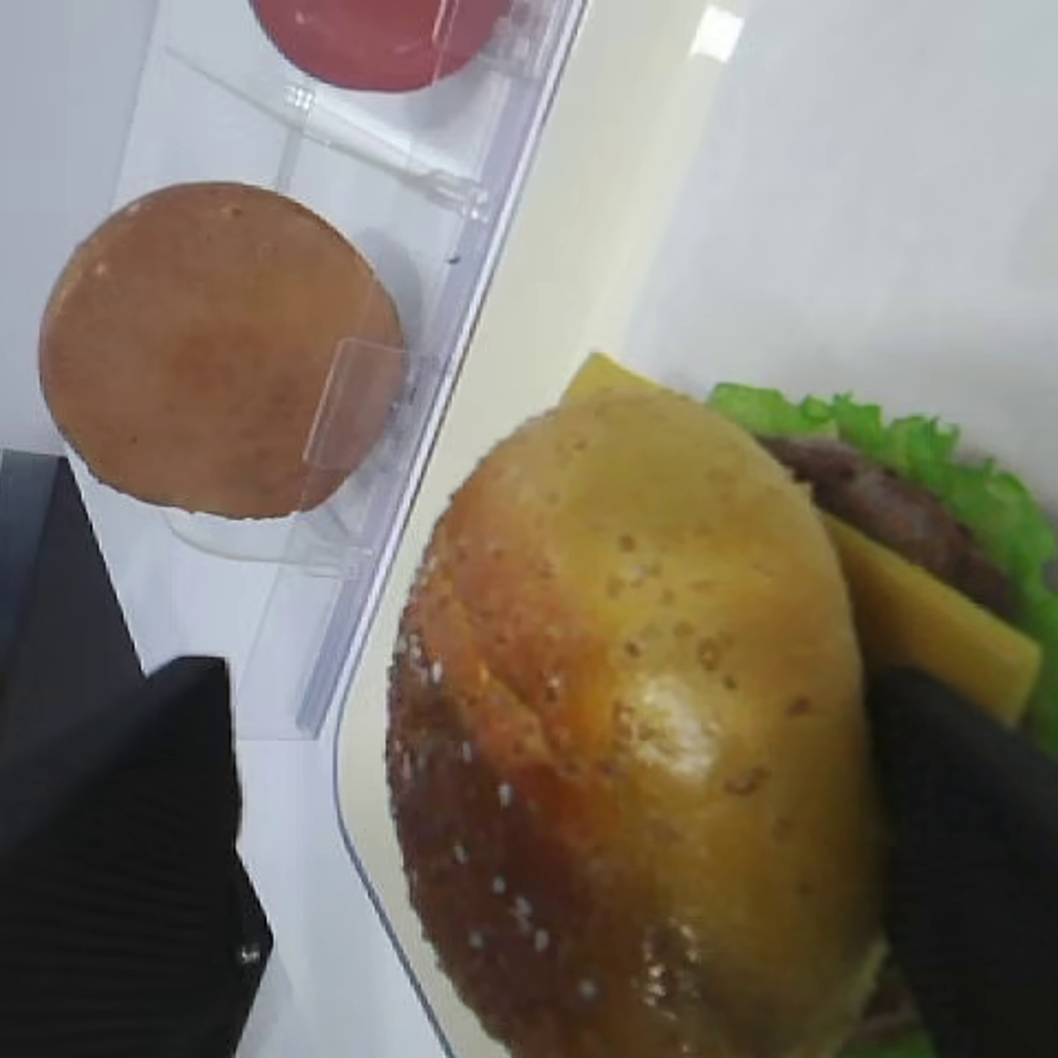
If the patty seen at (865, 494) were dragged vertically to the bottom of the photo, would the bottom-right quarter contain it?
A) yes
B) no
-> A
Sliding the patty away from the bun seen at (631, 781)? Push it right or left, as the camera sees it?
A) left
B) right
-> B
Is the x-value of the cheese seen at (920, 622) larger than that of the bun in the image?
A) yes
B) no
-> A
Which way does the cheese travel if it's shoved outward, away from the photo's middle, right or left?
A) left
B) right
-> B
